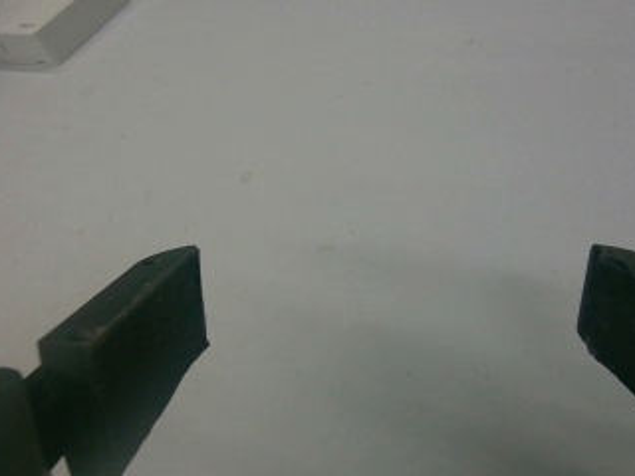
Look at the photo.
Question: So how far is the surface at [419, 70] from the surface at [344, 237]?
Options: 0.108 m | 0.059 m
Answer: 0.108 m

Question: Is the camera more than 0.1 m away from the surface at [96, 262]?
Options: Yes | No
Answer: Yes

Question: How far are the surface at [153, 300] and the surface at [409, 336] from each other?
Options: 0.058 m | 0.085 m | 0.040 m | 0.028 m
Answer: 0.085 m

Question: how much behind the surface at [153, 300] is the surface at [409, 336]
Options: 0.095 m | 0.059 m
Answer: 0.059 m

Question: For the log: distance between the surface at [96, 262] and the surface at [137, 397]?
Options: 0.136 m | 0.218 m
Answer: 0.136 m

